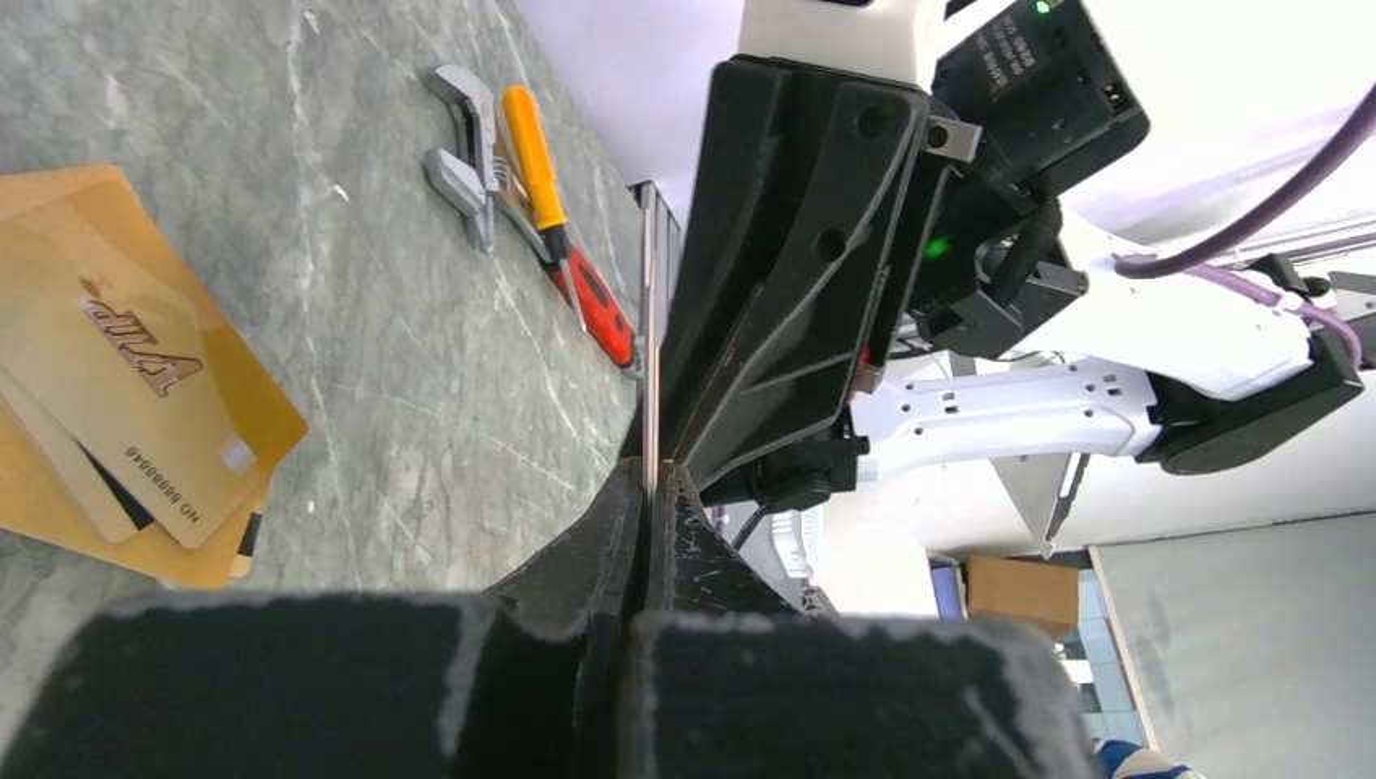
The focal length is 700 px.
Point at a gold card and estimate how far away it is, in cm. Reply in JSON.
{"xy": [127, 352], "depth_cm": 17.5}
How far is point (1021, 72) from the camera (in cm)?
23.6
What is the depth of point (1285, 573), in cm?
228.4
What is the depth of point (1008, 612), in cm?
226.3
